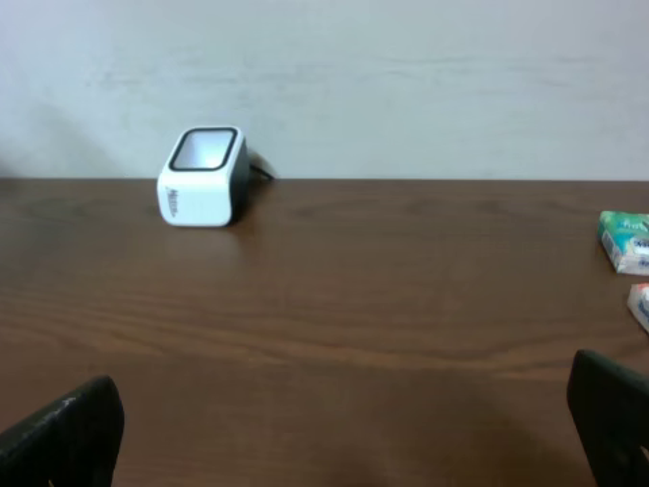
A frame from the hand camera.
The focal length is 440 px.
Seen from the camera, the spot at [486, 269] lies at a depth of 41.4 centimeters.
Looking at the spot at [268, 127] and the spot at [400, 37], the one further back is the spot at [268, 127].
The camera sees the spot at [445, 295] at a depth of 38.6 centimeters.
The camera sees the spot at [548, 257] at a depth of 42.5 centimeters.
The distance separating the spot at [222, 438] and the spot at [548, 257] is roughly 33.9 centimeters.
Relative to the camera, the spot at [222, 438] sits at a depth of 27.8 centimeters.
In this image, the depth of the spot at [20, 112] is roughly 65.2 centimeters.
